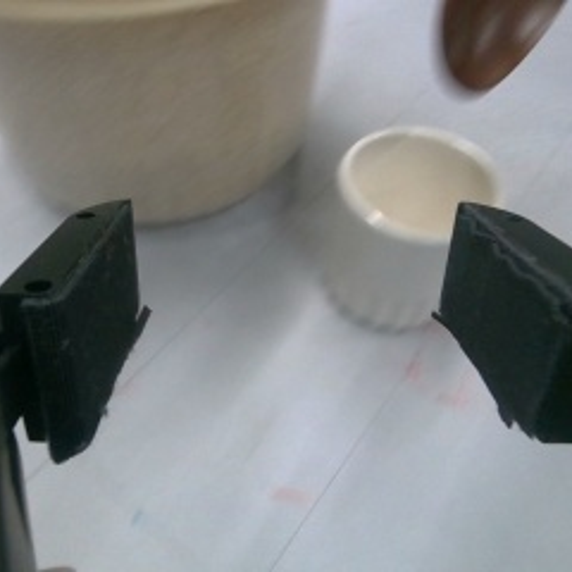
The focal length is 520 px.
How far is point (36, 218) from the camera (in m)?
0.279
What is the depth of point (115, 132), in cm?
20.2
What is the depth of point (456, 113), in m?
0.333
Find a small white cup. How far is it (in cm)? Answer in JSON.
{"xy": [413, 170], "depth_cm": 22.9}
